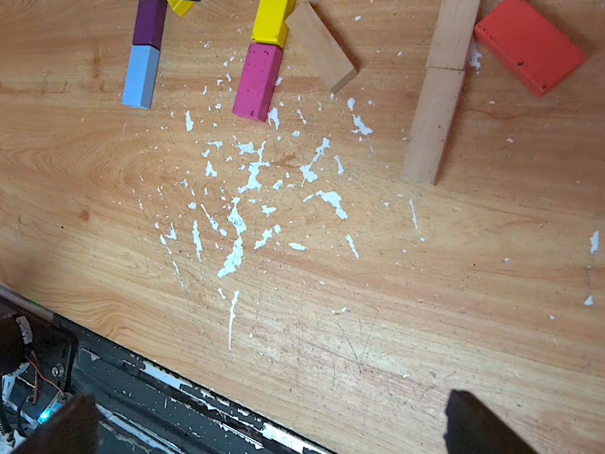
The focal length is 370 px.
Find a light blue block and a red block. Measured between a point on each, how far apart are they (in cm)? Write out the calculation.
Light blue block: at (145, 57), depth ≈ 39.7 cm
Red block: at (523, 38), depth ≈ 24.1 cm
Gap in the image plane ≈ 30.1 cm
Depth gap = 39.7 - 24.1 = 15.6 cm
Straight-line distance = sqrt(gap in the image plane^2 + depth gap^2) = sqrt(30.1^2 + 15.6^2) = 33.9 cm
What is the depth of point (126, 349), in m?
0.399
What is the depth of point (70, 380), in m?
0.428
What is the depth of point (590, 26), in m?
0.238
